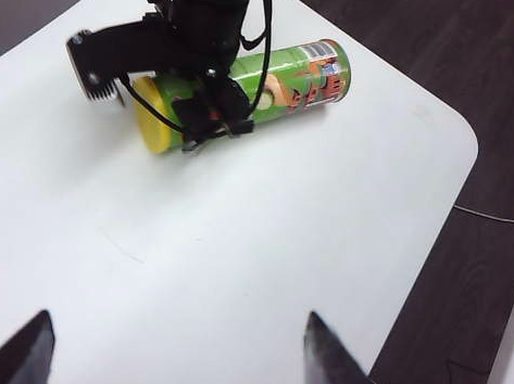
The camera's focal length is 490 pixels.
**Question:** is the yellow lid near (150, 116) more right than the gripper fingers
[A] No [B] Yes
**Answer:** A

**Question:** Along the direction of approach, how far does the yellow lid near (150, 116) lie ahead of the tips?
[A] 31.0 cm [B] 17.0 cm [C] 56.4 cm [D] 102.9 cm
**Answer:** A

